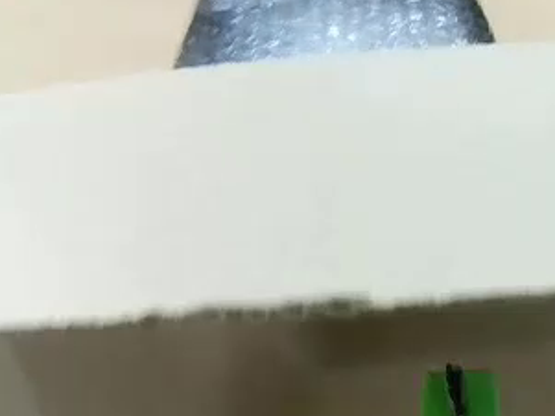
(1) Is it the case that point (96, 337) is closer to the camera than point (52, 52)?
Solution: no
(2) the camera and point (200, 140) more than 12 cm apart?
Solution: yes
(3) Point (318, 173): how much farther than point (450, 271), in cm? Roughly is fine.
Solution: Just about 4 cm.
